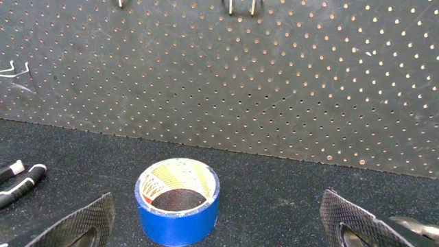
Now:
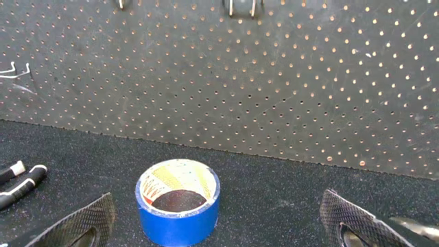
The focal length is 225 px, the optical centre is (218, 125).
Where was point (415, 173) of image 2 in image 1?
[415, 172]
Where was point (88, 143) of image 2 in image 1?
[87, 142]
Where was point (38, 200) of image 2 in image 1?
[37, 199]
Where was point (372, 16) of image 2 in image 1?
[373, 14]
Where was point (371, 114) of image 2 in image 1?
[371, 113]
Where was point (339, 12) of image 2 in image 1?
[339, 11]
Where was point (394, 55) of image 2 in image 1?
[395, 54]
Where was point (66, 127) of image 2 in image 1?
[65, 127]
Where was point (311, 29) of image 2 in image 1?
[311, 27]
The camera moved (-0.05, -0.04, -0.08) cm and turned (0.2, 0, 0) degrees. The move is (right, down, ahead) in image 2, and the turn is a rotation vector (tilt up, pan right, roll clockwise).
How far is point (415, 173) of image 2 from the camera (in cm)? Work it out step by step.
Match in image 1: (415, 172)
Lens distortion: small
With the camera's turn undone = (415, 172) rotated by (-0.2, 0, 0) degrees = (415, 173)
Parallax in x = 415 − 415 = 0 px, too small to triangulate
Estimated depth ≈ 35.2 cm
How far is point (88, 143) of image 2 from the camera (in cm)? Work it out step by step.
Match in image 1: (87, 142)
Lens distortion: small
With the camera's turn undone = (87, 142) rotated by (-0.2, 0, 0) degrees = (87, 143)
Parallax in x = 87 − 88 = -1 px, too small to triangulate
Estimated depth ≈ 38.1 cm
